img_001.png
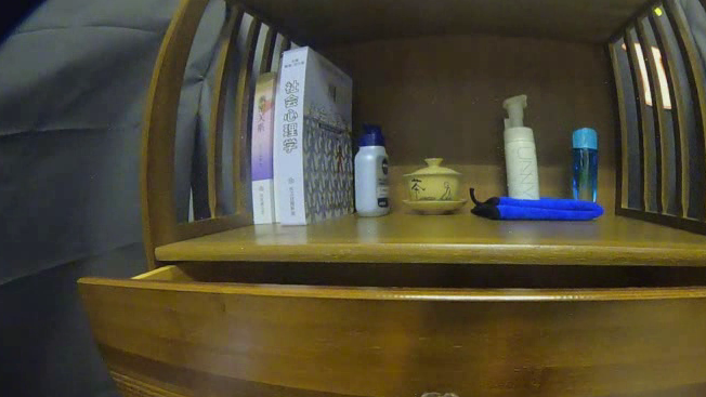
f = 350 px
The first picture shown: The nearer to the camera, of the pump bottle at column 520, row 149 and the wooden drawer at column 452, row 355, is the wooden drawer.
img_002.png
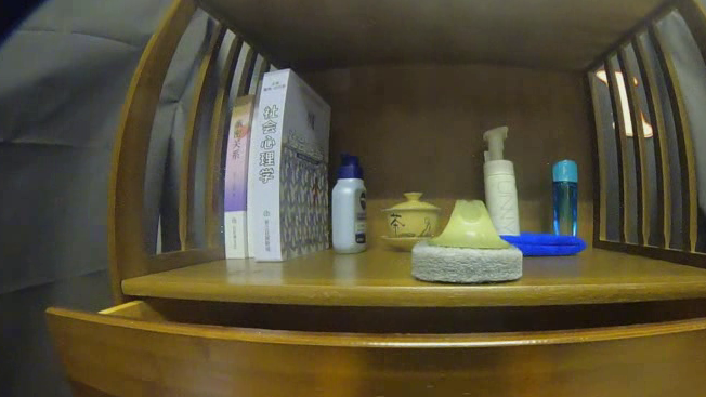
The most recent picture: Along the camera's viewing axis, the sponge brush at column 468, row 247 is 21 cm out.
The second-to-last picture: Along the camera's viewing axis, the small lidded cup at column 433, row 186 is 43 cm out.
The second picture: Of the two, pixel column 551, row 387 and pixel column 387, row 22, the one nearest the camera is pixel column 551, row 387.
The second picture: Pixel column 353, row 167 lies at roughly 44 cm from the camera.
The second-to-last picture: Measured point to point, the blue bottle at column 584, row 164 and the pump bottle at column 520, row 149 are 9 cm apart.
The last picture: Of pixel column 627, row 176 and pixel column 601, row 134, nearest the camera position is pixel column 627, row 176.
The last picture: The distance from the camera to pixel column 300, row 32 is 48 cm.
